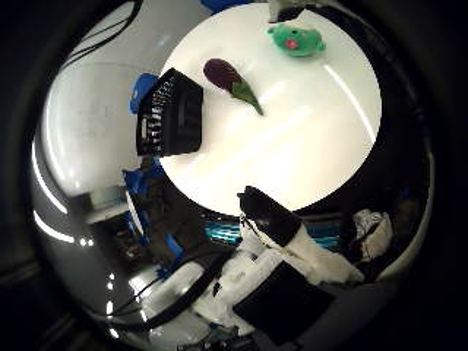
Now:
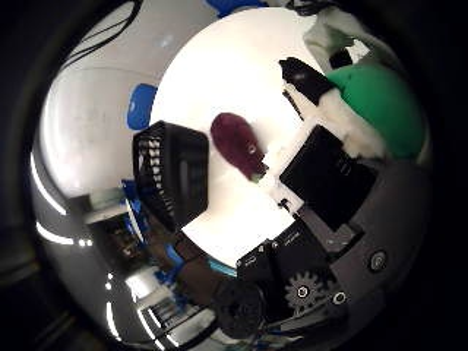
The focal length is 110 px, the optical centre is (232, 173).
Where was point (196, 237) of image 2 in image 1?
[190, 189]
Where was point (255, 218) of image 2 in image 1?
[242, 138]
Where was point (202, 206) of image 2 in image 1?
[196, 142]
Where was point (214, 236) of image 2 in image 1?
[207, 177]
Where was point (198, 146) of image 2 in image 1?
[195, 90]
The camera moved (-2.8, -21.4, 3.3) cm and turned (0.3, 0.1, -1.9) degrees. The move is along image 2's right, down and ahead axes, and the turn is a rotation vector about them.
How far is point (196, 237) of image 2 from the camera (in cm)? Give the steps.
In image 1: (190, 189)
Lens distortion: too large to triangulate
Depth ≈ 42.0 cm
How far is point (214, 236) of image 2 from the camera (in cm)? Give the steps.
In image 1: (207, 177)
Lens distortion: too large to triangulate
Depth ≈ 36.0 cm
